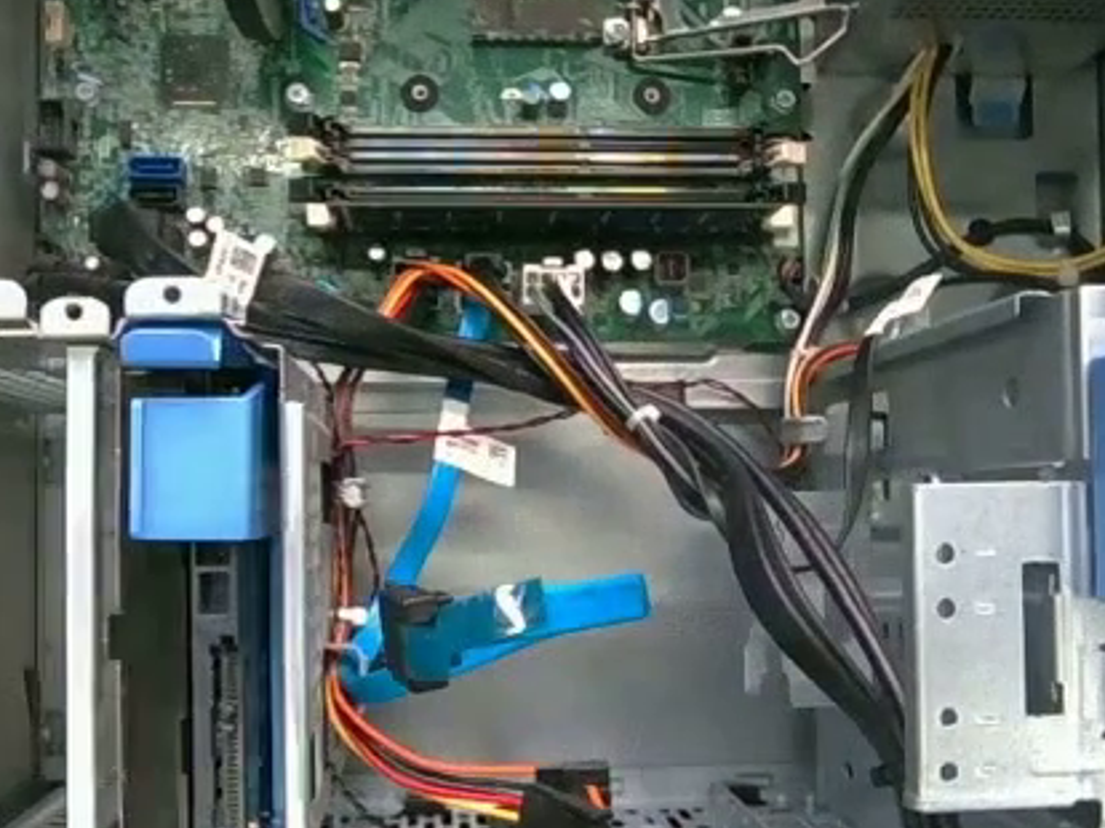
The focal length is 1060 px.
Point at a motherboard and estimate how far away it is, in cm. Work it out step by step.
Pixel: (524, 44)
Opposite edges: (44, 63), (804, 88)
Apparent span = √((804 − 44)² + (88 − 63)²) = 760 px
Actual span ≈ 24.3 cm
Distance from the camera = focal length × actual span / apparent span = 1060 × 24.3 / 760 = 33.9 cm
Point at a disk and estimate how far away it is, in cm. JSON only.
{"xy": [209, 682], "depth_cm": 19.7}
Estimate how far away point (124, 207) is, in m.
0.28
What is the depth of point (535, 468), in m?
0.36
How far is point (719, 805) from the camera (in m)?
0.34
